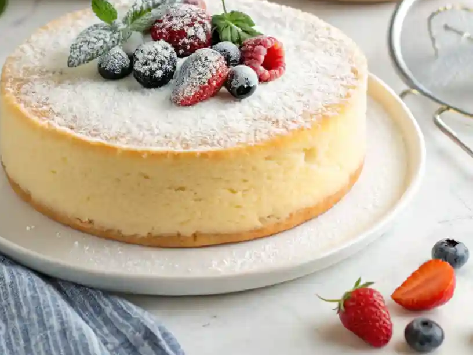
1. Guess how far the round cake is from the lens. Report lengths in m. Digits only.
0.667
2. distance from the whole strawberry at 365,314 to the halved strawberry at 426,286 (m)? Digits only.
0.040
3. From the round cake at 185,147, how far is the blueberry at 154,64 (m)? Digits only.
0.056
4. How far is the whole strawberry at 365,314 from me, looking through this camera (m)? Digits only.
0.628
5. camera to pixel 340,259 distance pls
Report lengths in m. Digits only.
0.670
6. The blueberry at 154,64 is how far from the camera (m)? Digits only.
0.701
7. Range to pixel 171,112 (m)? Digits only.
0.692
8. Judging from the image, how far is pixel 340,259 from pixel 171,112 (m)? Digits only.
0.112
